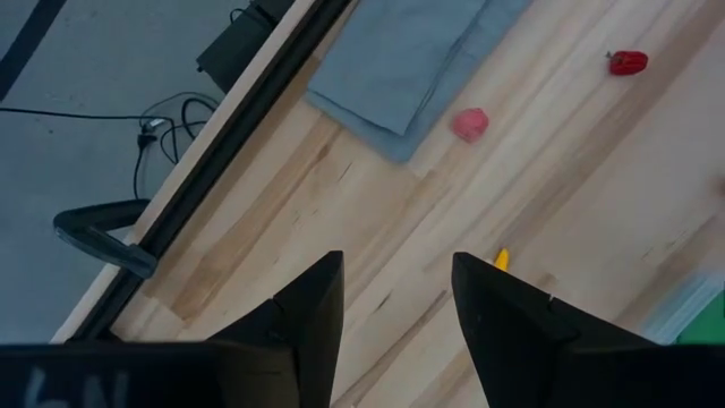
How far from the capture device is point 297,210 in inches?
14.10

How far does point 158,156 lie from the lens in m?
1.21

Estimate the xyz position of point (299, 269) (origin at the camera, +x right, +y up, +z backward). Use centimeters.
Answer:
(-6.5, -6.1, -36.5)

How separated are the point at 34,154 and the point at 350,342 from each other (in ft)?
4.76

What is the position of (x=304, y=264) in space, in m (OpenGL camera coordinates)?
(-0.060, -0.057, -0.364)

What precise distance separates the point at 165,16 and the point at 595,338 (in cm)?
145.0

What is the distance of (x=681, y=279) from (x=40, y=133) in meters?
1.69

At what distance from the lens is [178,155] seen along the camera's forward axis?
1212 millimetres

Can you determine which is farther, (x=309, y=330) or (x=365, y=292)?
(x=365, y=292)

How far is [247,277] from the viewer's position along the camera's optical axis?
14.48 inches

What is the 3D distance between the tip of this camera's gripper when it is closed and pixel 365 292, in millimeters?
263

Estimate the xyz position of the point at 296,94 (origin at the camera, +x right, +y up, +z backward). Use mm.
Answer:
(-65, 106, -345)

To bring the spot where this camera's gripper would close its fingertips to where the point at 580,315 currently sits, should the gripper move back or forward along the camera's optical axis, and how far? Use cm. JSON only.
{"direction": "back", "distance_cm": 4.2}

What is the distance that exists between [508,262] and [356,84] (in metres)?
0.22

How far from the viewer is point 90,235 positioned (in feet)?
1.09

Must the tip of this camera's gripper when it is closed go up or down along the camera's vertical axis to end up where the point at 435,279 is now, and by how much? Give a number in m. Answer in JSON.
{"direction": "down", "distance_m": 0.051}

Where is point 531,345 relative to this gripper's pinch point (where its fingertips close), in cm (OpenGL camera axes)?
(2.0, -0.6, 4.4)

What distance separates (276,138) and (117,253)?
0.18 metres

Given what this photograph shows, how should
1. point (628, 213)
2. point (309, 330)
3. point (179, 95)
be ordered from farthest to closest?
point (179, 95) → point (628, 213) → point (309, 330)

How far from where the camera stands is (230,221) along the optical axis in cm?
36.2

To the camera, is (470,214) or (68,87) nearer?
(470,214)

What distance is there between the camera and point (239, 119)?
0.34 metres

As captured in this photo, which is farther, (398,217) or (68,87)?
(68,87)

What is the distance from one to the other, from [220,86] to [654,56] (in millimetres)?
641

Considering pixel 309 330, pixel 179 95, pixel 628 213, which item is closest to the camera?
pixel 309 330

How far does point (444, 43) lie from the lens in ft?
1.04

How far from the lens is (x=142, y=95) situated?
3.941 ft
